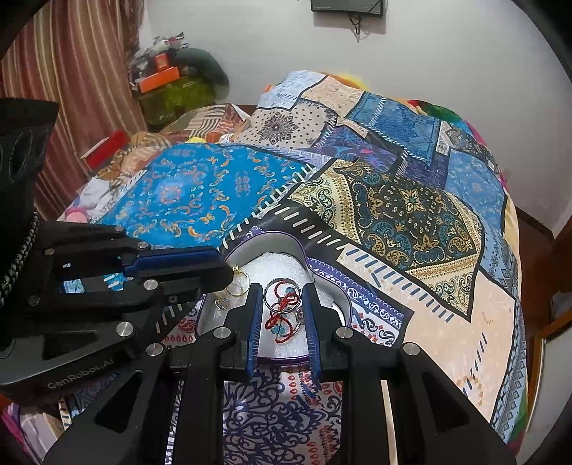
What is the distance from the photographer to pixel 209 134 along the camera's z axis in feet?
2.653

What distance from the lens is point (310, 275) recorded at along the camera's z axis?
153mm

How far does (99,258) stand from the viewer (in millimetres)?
92

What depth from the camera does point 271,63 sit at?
1.116 metres

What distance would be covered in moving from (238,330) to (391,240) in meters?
0.181

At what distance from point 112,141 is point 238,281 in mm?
1179

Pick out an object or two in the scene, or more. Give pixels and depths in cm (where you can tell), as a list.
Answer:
- patchwork bedspread (411, 207): 21.0 cm
- silver ring (278, 296)

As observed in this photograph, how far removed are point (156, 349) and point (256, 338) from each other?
0.135 ft

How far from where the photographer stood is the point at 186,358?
0.216 feet

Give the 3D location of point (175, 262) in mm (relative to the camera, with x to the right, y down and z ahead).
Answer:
(-54, 13, 106)

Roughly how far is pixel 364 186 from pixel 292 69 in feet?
4.416

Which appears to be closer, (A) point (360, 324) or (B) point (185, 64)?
(A) point (360, 324)

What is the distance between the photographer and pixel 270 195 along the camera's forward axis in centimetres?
23.2

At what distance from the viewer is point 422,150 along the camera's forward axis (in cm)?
45.0

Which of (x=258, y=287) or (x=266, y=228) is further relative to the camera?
(x=266, y=228)

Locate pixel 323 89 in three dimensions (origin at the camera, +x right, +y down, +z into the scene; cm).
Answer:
(13.1, -43.2, 53.3)

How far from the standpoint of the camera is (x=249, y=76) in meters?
1.246

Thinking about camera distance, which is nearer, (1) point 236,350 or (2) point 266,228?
(1) point 236,350
